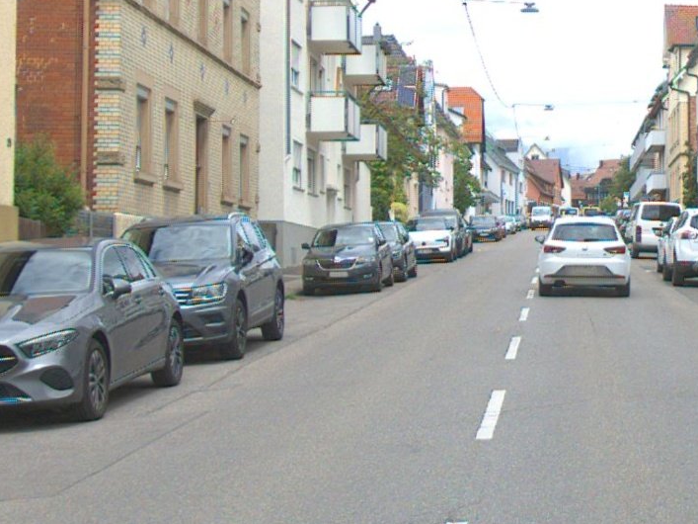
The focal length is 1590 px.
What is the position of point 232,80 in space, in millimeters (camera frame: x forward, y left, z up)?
(39720, 2817, 4229)

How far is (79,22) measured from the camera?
30.2 m

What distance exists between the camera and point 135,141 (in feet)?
102

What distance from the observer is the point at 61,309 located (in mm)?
13609

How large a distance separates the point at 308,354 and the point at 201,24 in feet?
63.4

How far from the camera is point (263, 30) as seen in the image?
47.6 meters

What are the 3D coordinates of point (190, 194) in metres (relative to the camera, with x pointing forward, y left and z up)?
(35.34, 3.38, 1.41)

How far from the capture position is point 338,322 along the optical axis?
2514 cm

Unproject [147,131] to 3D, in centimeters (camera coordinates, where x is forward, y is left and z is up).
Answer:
(3237, 393, 246)

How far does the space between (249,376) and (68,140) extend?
14.3 m

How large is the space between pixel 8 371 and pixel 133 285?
75.8 inches

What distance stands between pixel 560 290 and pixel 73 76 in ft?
32.7

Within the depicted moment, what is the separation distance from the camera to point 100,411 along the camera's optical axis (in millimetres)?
13402

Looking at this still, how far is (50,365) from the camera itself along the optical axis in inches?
505

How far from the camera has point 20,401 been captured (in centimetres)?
1278

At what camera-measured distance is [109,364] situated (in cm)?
1369
